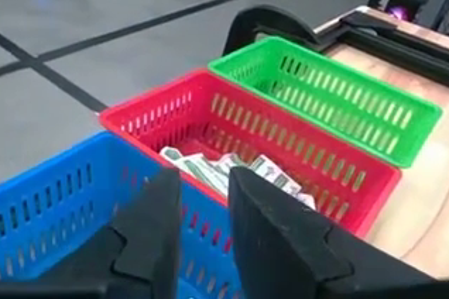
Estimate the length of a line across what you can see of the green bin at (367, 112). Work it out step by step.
True span ≈ 15.3 cm
Opposite edges: (243, 49), (424, 139)
Span in the image = √((424 - 243)² + (139 - 49)²) = 202 px
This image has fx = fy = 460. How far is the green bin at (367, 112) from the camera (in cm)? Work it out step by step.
Depth = focal length × true span / span in the image = 460 × 15.3 / 202 = 34.8 cm
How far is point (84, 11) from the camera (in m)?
2.727
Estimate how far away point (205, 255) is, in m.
0.237
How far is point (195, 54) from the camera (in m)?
2.465
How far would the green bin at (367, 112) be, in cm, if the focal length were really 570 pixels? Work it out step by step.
Depth = focal length × true span / span in the image = 570 × 15.3 / 202 = 43.2 cm
